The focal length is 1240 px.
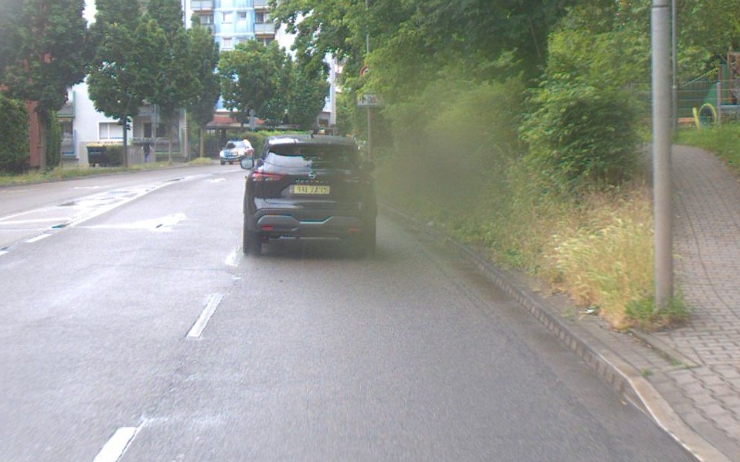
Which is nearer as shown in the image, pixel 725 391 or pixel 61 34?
pixel 725 391

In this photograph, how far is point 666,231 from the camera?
468 inches

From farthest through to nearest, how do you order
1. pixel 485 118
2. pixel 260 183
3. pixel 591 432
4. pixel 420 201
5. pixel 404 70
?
pixel 404 70 → pixel 420 201 → pixel 485 118 → pixel 260 183 → pixel 591 432

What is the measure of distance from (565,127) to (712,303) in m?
4.85

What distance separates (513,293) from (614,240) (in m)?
1.44

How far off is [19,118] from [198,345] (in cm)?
5045

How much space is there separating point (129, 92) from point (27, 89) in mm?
15315

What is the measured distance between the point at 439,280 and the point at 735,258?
340 cm

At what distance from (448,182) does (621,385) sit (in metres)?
15.2

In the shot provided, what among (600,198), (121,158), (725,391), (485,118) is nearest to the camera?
(725,391)

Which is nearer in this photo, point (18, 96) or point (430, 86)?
point (430, 86)

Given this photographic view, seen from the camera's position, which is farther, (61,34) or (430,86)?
(61,34)

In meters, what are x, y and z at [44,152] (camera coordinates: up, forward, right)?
(3.36, 55.20, -14.55)

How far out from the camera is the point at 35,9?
53.6 meters

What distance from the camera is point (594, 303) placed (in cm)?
1087

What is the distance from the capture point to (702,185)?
1638cm

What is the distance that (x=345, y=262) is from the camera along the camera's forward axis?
15982 millimetres

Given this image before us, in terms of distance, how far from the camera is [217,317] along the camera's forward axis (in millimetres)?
10880

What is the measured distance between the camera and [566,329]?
10.1 metres

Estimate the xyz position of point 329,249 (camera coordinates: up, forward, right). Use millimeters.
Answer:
(-223, 15965, -528)

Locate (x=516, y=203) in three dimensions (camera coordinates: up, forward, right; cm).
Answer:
(33, 1562, 185)

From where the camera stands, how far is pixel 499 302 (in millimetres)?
12108

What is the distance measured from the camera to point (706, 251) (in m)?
12.4
